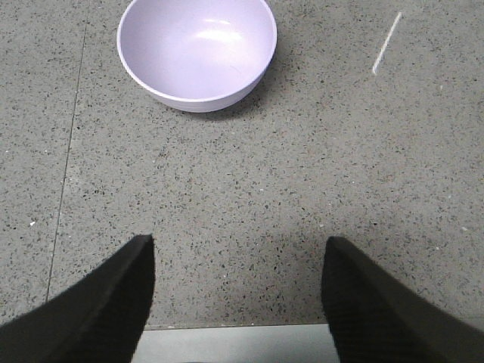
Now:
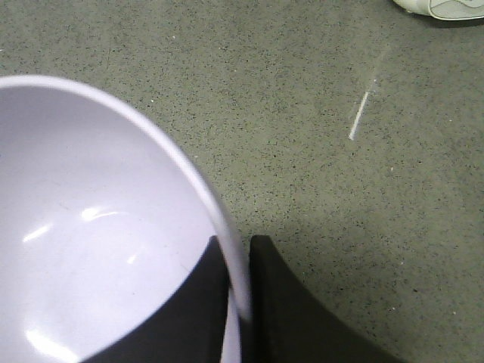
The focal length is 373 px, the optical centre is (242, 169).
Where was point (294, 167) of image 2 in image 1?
[322, 82]
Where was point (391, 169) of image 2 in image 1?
[440, 87]
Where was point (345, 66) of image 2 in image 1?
out of view
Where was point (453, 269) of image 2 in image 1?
out of view
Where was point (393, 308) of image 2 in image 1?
[436, 248]
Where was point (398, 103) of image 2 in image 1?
[451, 10]
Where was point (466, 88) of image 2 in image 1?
out of view
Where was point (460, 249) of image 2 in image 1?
out of view
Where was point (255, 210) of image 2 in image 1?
[274, 131]
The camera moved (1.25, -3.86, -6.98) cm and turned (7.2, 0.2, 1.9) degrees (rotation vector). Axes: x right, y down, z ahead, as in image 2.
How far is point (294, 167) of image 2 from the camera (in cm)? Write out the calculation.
Match in image 1: (322, 82)
Lens distortion: small
With the camera's turn undone = (322, 82) rotated by (-7.2, -0.2, -1.9) degrees = (317, 128)
Disparity in y = 128 - 167 = -39 px
Pixels from centre = 128 - 169 = -41 px
Depth = (focal length * move down - pixels from centre * move ahead) / disparity = (373 * (-3.86) - (-41) * (-6.98)) / (-39) = (-1439.78 - 286.18) / (-39) = -1725.96 / (-39) = 44.3 cm
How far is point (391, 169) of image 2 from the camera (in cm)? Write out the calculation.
Match in image 1: (440, 87)
Lens distortion: small
With the camera's turn undone = (440, 87) rotated by (-7.2, -0.2, -1.9) degrees = (432, 129)
Disparity in x = 432 - 391 = 41 px
Pixels from centre = 432 - 242 = 190 px
Depth = (focal length * move right - pixels from centre * move ahead) / disparity = (373 * 1.25 - 190 * (-6.98)) / 41 = (466.25 - (-1326.2)) / 41 = 1792.45 / 41 = 43.7 cm
